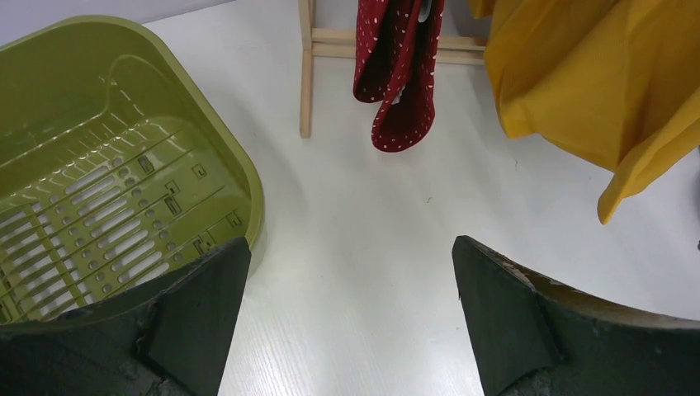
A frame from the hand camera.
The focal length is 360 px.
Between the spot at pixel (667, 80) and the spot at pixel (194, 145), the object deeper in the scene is the spot at pixel (194, 145).
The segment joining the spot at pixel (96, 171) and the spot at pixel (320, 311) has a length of 314 mm.
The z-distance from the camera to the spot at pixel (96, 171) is 422 mm.
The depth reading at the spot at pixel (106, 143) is 429 mm.
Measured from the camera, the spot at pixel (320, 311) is 410 mm away.
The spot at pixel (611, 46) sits 223 mm from the camera.
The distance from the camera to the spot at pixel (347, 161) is 468 mm.
